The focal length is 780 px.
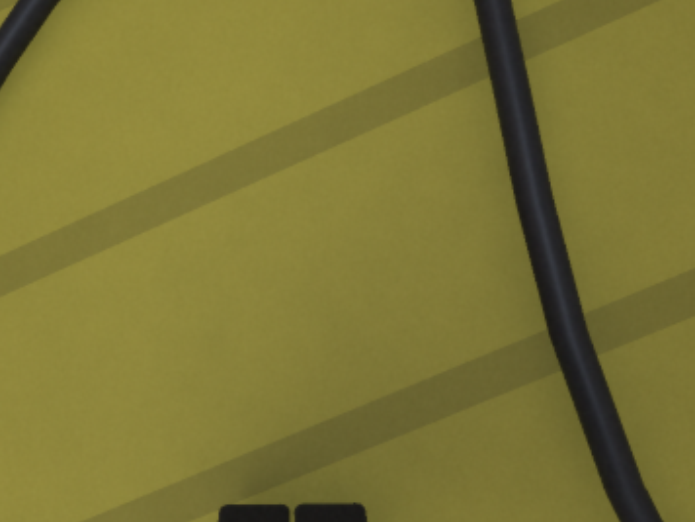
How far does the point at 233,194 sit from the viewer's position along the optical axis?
11.8 cm

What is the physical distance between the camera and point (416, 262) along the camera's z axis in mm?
117

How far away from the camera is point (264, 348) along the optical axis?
118 millimetres

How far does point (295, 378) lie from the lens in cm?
11.7

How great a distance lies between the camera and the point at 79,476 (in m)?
0.118

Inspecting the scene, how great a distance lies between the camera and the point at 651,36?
0.117 m

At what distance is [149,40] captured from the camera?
11.9cm

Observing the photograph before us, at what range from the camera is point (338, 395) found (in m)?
0.117
